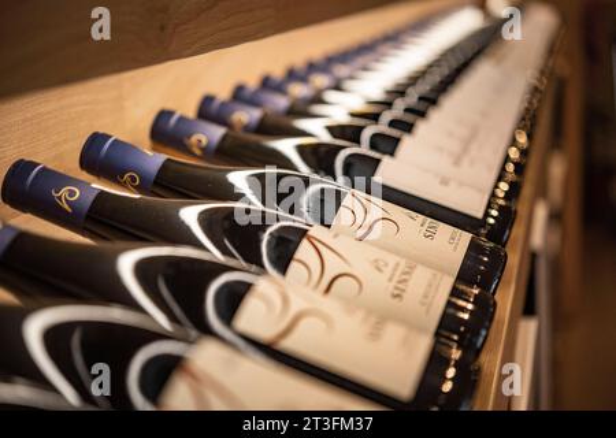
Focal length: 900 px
What is the length of the wine bottle at (x=301, y=203) at its widest or tallest, whichever is longer? No need to be exact.
About 28 centimetres.
How long would a straight line from the label with swirl design at (x=247, y=385) to the wine bottle at (x=301, y=203) be? No need to be exact.
About 19 centimetres.
I need to know which of the label with swirl design at (x=247, y=385) and the wine bottle at (x=301, y=203) is farther from the camera.
The wine bottle.
